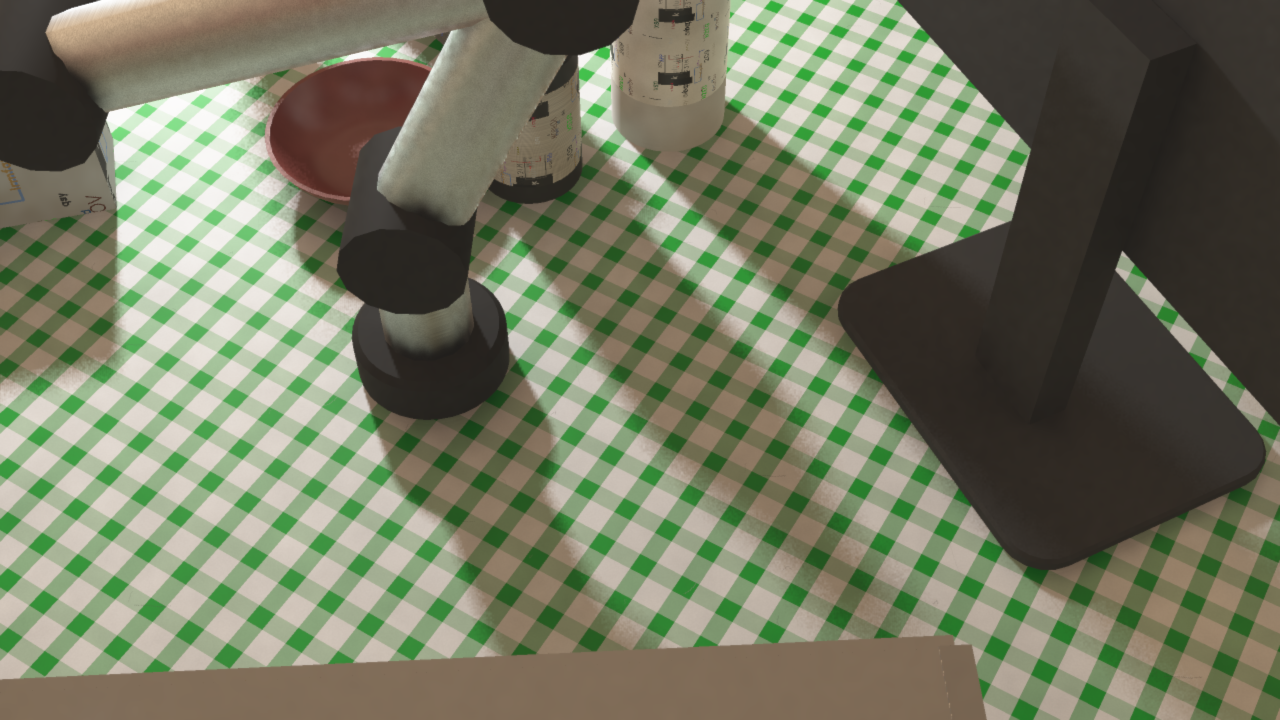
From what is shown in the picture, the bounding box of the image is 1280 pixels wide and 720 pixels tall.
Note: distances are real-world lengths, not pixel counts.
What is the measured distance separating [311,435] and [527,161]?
8.63 inches

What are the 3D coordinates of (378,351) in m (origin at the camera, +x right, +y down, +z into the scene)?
(-0.148, -0.005, 0.894)

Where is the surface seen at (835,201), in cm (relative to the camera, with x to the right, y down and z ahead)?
(12.5, -10.2, 101.3)

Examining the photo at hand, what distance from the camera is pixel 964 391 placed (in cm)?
90.7

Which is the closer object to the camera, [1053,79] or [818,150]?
[1053,79]

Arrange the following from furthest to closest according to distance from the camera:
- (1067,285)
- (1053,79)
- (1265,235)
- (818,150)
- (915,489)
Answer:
(818,150), (915,489), (1067,285), (1053,79), (1265,235)

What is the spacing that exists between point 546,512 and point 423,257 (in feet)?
0.531

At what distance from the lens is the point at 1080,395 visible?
0.906m

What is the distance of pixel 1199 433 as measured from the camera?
0.889 meters

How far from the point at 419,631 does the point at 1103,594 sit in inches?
14.23

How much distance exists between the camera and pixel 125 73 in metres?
0.748

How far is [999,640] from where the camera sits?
821mm

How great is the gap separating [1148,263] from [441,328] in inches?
14.69

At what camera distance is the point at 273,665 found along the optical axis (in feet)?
2.665

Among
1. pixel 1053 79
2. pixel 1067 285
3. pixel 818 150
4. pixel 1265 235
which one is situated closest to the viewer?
pixel 1265 235

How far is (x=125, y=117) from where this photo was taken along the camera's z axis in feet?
3.481

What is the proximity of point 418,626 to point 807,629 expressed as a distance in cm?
20.3

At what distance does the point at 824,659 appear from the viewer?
0.448 m

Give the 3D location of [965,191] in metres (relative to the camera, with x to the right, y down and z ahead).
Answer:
(0.210, -0.109, 1.019)

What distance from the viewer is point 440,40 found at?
43.48 inches

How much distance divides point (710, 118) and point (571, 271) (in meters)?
0.147

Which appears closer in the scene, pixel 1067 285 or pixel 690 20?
pixel 1067 285
